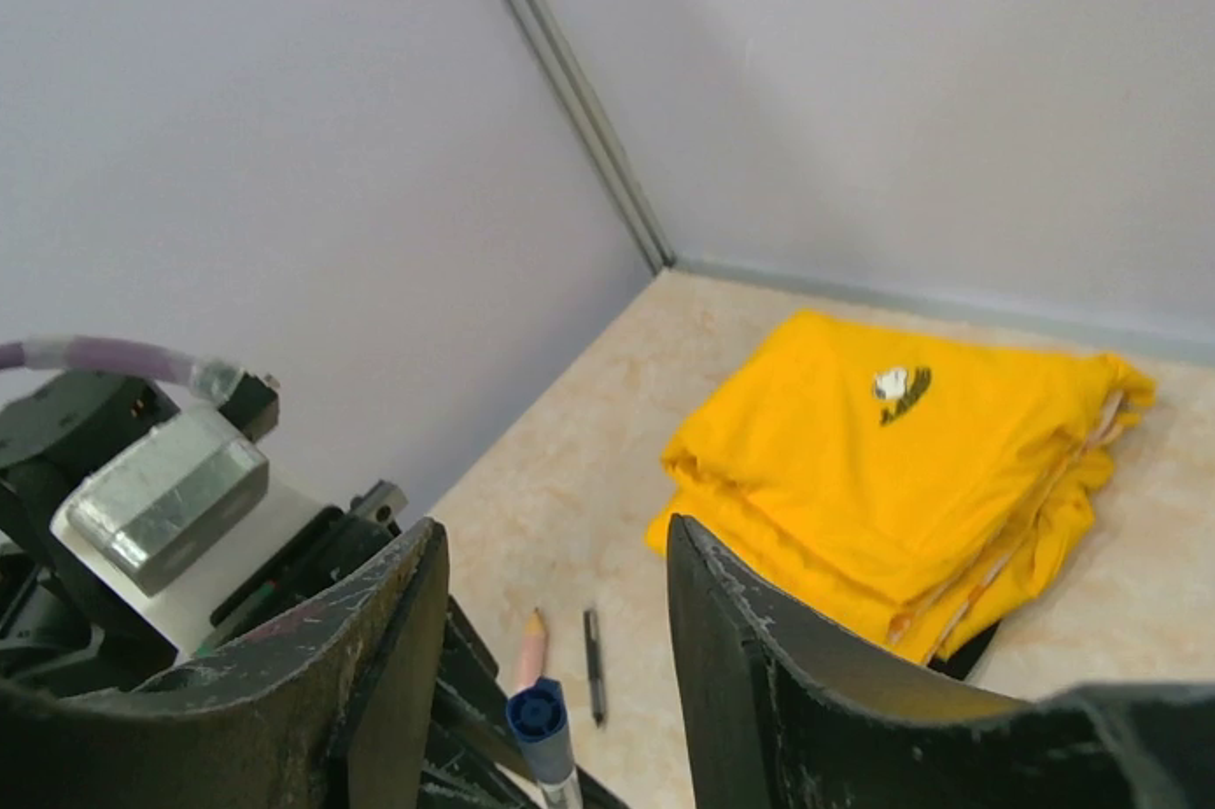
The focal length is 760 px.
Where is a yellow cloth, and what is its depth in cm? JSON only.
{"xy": [890, 463], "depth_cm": 54.8}
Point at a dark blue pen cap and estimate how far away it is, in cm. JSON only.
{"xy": [533, 710], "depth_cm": 15.9}
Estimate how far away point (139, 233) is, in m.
0.674
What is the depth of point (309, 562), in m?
0.222
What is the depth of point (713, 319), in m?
0.847
